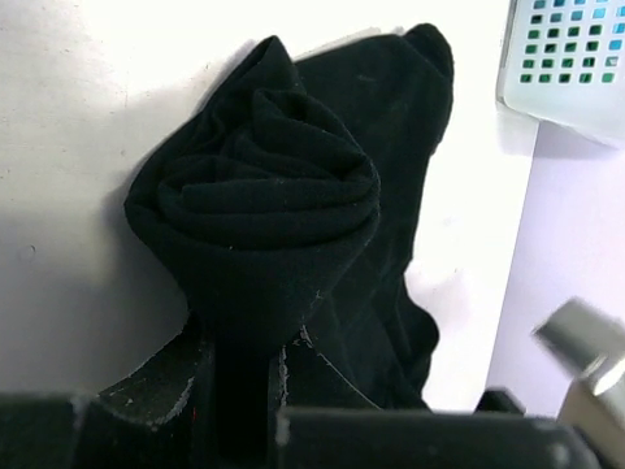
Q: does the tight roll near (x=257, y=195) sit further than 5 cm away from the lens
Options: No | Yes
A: Yes
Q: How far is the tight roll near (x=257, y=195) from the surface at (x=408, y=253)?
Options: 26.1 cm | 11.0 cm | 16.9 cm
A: 16.9 cm
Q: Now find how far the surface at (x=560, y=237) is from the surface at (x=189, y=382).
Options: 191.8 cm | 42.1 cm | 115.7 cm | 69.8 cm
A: 69.8 cm
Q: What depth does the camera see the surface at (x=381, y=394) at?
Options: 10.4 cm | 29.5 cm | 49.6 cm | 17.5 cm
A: 29.5 cm
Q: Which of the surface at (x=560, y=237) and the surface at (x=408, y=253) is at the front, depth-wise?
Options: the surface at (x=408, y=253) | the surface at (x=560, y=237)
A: the surface at (x=408, y=253)
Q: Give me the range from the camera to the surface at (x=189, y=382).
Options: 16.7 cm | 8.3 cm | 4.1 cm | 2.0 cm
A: 8.3 cm
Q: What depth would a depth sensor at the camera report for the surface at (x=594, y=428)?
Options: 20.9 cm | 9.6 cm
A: 20.9 cm
